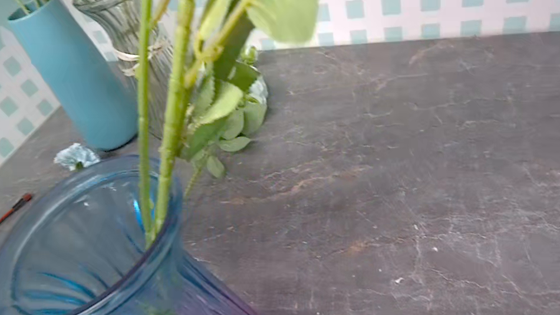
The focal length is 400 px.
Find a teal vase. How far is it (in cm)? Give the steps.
Location: (81, 76)
Edges: (52, 89), (102, 55)
Span in the image = √((102 - 52)² + (89 - 55)²) = 60 px
True span ≈ 8.4 cm
Depth = focal length × true span / span in the image = 400 × 8.4 / 60 = 56.0 cm
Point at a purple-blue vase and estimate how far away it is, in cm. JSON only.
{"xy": [77, 278], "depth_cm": 22.6}
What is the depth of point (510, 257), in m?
0.366
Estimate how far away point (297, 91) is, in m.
0.633
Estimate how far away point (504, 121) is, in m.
0.478
